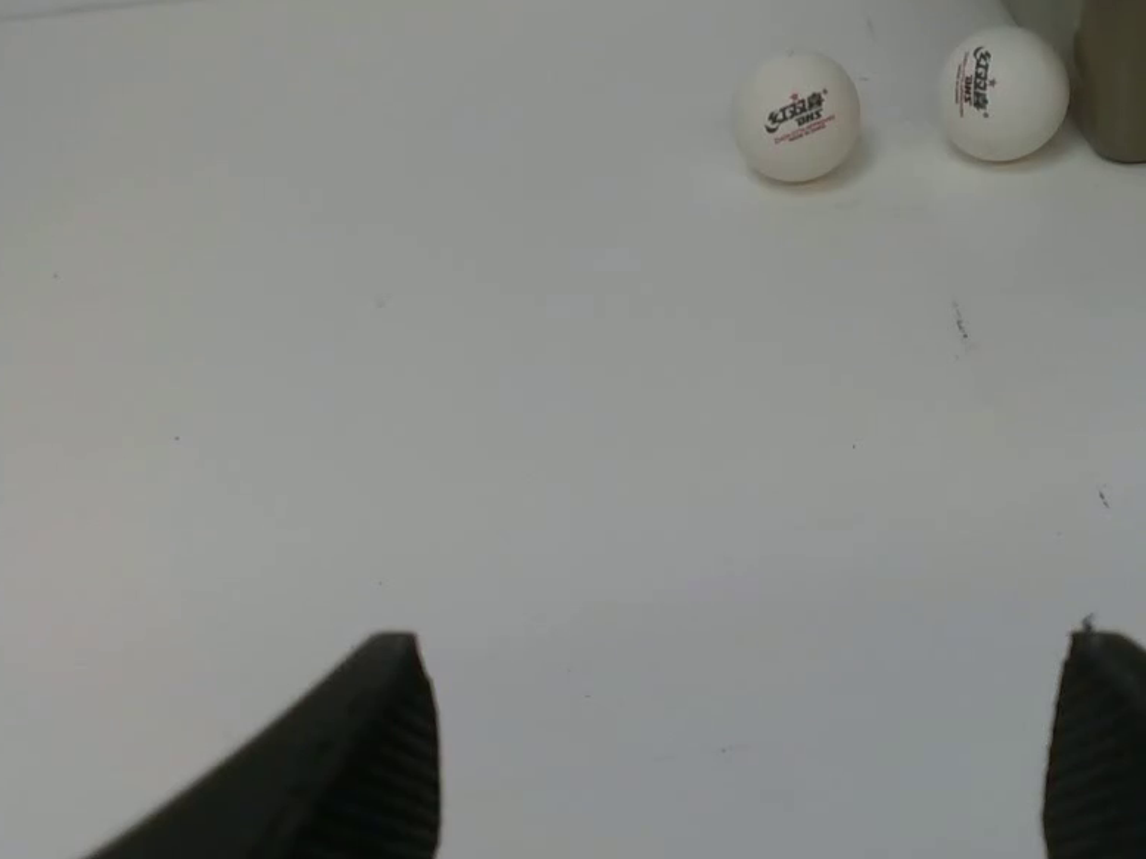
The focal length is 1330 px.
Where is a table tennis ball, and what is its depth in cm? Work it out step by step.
Pixel: (793, 106)
Edges: (795, 53), (795, 181)
Span in the image = 181 - 53 = 128 px
Actual span ≈ 4.0 cm
Depth = focal length * actual span / span in the image = 1330 * 4.0 / 128 = 41.6 cm
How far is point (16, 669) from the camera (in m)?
0.299
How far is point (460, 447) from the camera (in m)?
0.345
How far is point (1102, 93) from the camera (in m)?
0.406
